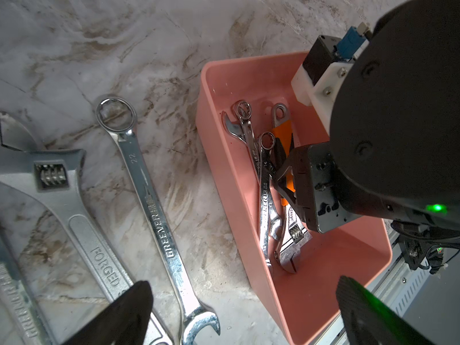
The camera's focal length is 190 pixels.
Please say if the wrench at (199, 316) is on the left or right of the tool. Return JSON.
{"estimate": "left"}
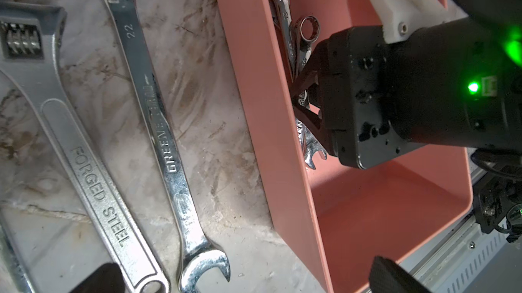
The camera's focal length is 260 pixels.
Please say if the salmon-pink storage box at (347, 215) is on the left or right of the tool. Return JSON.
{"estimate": "right"}
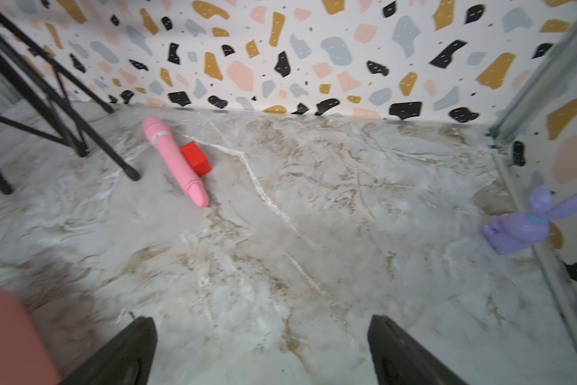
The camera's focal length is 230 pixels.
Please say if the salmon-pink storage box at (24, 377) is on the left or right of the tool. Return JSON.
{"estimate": "left"}
